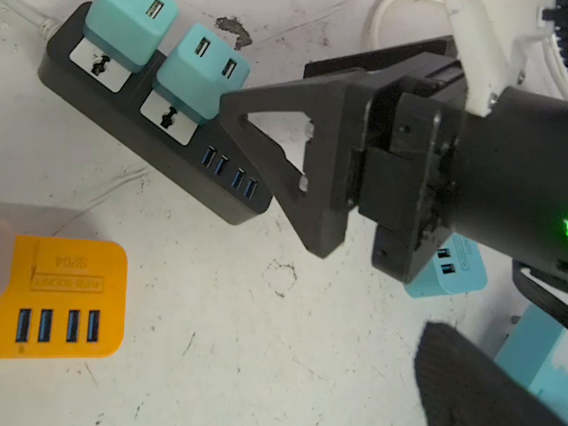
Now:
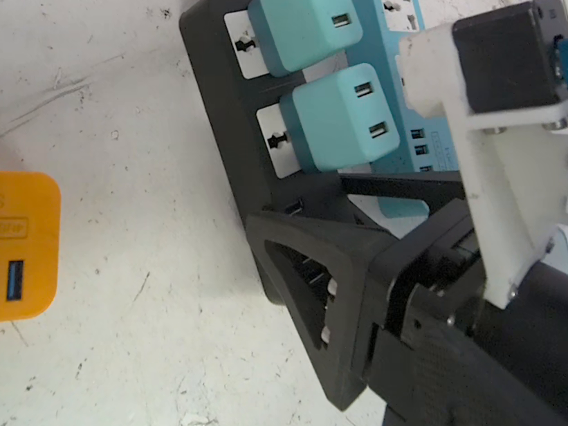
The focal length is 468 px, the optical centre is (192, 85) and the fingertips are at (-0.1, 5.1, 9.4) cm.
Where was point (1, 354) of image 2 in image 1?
[77, 390]
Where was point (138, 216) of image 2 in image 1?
[185, 283]
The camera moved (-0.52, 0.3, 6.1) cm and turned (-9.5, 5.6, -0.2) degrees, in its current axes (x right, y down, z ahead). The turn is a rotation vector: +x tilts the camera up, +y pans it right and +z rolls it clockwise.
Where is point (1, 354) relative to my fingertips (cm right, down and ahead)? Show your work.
Match in image 1: (77, 390)
Lens distortion: small
Corrected for the turn = (77, 390) rotated by (9.5, -5.6, 0.2) degrees = (39, 295)
Parallax in y = 295 - 354 = -59 px
Pixels from centre = 295 - 85 = 210 px
Depth = (focal length · move down - pixels from centre · move ahead) / parallax = (468 · 0.3 - 210 · 6.1) / (-59) = (140.4 - 1281) / (-59) = -1140.6 / (-59) = 19.3 cm
Right of the camera ≈ -7.9 cm
Down from the camera ≈ 10.4 cm
Offset = (right, down, depth) - fingertips = (-7.9, 10.4, 19.3) - (-0.1, 5.1, 9.4) = (-7.8, 5.3, 9.9) cm
Between the fingers? no
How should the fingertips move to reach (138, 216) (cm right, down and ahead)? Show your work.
Match in image 1: (185, 283)
Lens distortion: small, but non-square pixels can throw off triangulation
Depth by eye ≈ 22.5 cm
Right of the camera ≈ -2.6 cm
Down from the camera ≈ 5.9 cm
Offset = (right, down, depth) - fingertips = (-2.6, 5.9, 22.5) - (-0.1, 5.1, 9.4) = (-2.5, 0.8, 13.1) cm
Between the fingers? no
